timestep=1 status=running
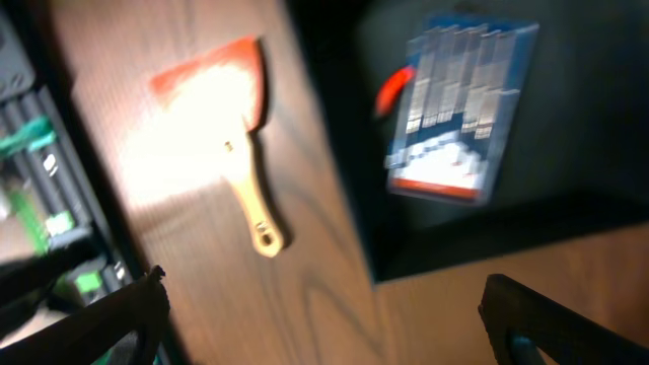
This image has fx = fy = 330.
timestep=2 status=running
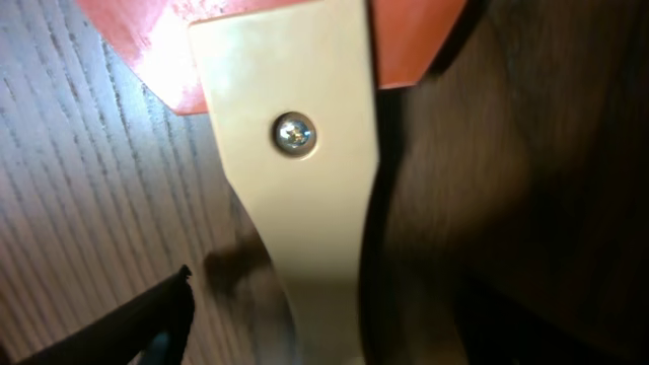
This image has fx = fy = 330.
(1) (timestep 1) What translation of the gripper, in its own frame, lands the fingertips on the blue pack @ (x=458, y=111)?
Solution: Right 4 in, up 1 in, forward 7 in.
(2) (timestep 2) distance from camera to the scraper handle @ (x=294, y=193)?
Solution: Approximately 3 in.
